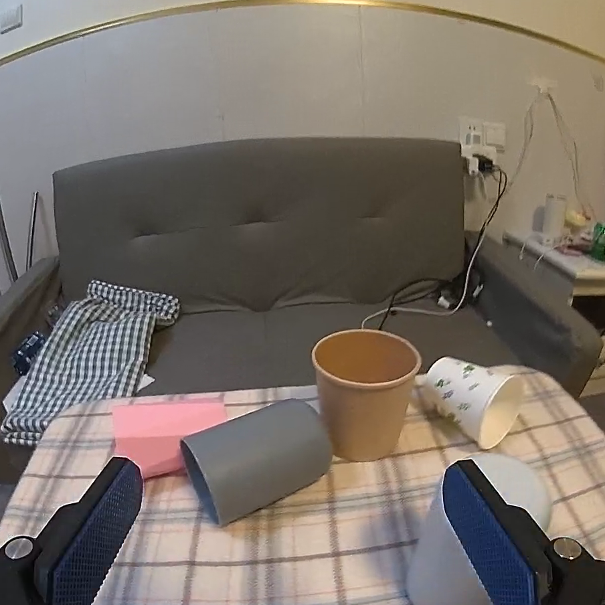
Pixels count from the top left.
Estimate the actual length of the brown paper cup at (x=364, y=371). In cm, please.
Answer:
11.6 cm
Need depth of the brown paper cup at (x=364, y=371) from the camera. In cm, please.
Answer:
38.2 cm
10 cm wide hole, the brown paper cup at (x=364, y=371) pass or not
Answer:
yes
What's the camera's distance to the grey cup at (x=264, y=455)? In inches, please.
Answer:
11.1 in
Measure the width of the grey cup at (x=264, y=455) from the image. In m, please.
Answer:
0.068 m
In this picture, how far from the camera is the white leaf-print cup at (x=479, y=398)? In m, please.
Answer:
0.329 m
